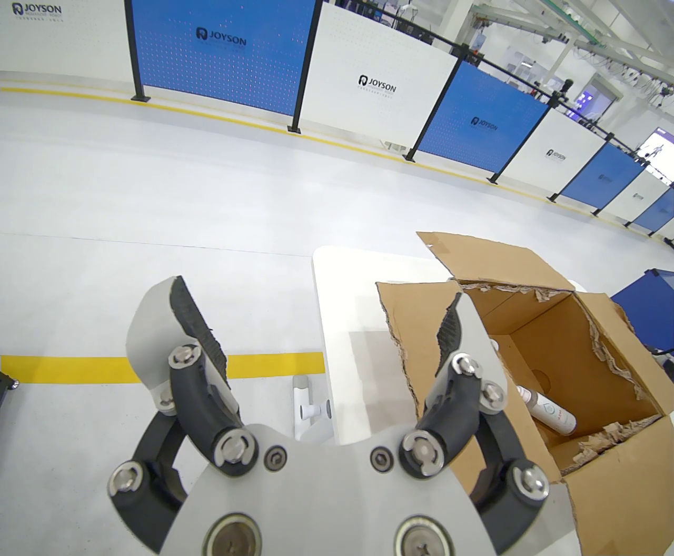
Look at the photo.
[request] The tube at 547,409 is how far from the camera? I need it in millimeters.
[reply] 400
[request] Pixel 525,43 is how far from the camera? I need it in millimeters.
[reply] 3810
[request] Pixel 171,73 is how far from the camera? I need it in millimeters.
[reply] 2065
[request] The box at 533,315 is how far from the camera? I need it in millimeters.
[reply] 485
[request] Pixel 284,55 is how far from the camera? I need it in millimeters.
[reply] 2137
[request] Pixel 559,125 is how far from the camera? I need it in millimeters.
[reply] 2703
